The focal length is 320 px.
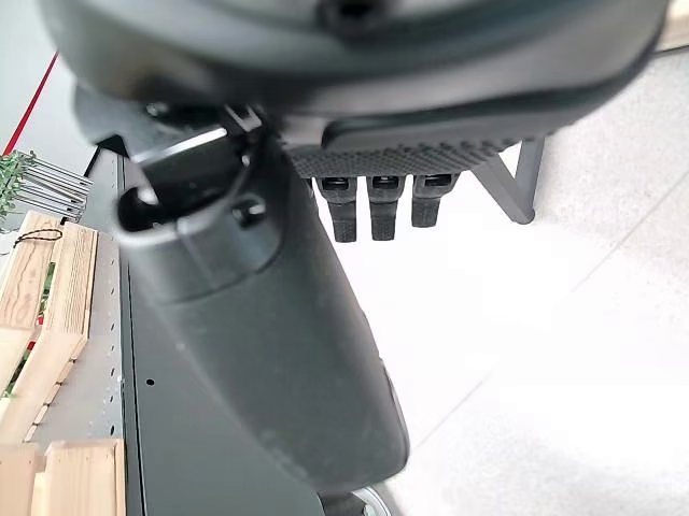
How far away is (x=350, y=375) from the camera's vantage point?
6.7cm

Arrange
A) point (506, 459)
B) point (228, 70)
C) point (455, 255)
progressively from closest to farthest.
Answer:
point (228, 70)
point (506, 459)
point (455, 255)

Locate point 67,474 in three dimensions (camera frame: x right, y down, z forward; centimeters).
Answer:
(-28.1, 21.4, 32.7)

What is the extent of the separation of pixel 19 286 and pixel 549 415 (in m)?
0.914

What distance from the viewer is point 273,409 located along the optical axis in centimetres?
6.3

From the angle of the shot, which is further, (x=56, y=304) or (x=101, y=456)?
(x=56, y=304)

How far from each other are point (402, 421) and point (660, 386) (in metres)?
0.472

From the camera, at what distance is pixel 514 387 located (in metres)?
0.471

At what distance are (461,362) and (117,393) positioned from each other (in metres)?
0.507

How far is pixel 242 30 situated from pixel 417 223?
0.137 m

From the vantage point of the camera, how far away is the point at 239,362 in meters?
0.057

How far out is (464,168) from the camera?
0.085 m

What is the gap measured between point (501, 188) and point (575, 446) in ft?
1.188

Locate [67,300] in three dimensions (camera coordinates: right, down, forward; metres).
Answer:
(-0.534, 0.066, 0.630)

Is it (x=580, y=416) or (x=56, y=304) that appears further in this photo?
(x=56, y=304)

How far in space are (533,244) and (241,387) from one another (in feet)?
1.804

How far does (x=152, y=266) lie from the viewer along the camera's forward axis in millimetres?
49

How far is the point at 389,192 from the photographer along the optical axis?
0.142 m

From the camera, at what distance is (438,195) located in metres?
0.137

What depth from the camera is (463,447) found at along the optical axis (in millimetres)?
494

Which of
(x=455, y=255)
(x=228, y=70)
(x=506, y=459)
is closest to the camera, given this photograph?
(x=228, y=70)

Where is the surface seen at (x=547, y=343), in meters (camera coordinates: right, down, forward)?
(0.295, 0.110, 0.458)

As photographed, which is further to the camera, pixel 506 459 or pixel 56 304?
pixel 56 304
